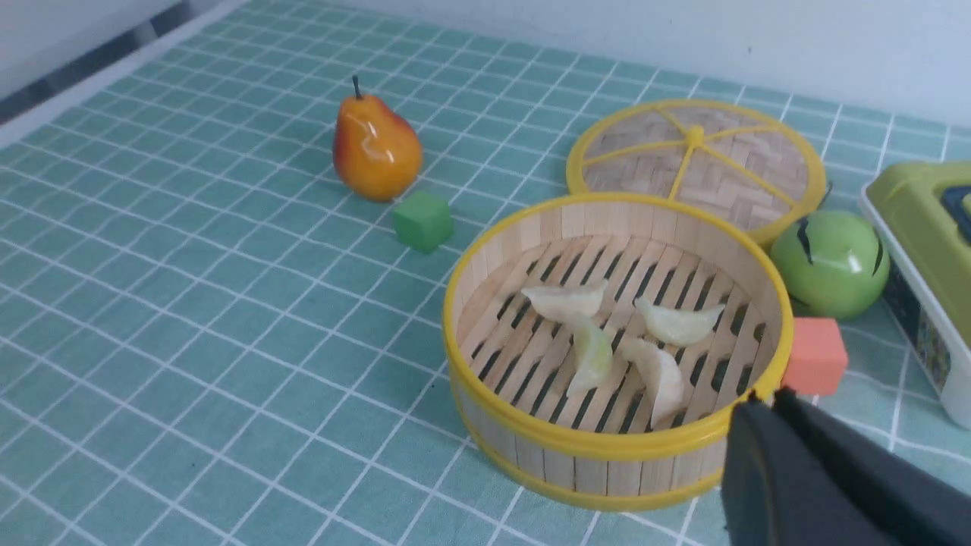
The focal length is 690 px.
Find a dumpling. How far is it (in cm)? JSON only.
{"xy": [557, 302], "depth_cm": 47.0}
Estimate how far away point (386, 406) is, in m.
0.479
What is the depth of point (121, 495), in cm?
44.7
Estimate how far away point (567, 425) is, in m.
0.424
